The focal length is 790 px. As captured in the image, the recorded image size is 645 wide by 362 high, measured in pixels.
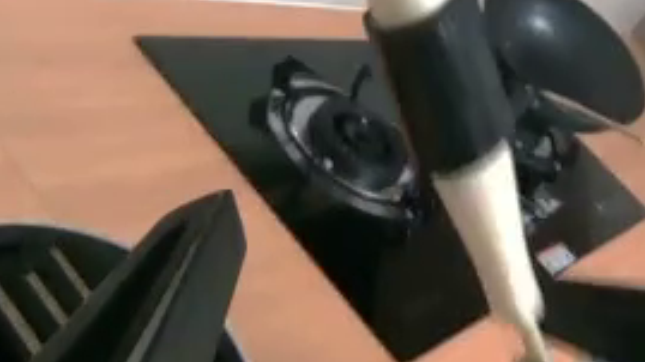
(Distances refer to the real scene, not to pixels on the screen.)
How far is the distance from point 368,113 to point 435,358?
26.0 cm

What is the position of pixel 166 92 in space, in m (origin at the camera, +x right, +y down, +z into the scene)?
(-0.124, -0.071, 0.682)

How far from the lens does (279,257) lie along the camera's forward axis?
0.62 meters

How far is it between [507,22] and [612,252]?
1.021 feet

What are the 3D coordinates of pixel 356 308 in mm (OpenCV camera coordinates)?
(28, 104, 638)

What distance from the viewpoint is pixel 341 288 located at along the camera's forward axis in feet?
2.11

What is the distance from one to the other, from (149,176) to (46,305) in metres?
0.33

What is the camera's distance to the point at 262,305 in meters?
0.59

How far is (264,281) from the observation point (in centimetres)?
60.3

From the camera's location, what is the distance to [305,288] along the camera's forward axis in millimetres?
622

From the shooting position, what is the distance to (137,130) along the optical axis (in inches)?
24.89

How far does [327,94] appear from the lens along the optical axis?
78.8 cm

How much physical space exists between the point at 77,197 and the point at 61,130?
6.1 cm

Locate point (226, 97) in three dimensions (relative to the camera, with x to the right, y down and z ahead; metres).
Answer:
(-0.080, -0.071, 0.711)

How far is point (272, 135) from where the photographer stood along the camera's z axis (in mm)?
708

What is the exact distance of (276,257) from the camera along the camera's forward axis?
2.047 ft
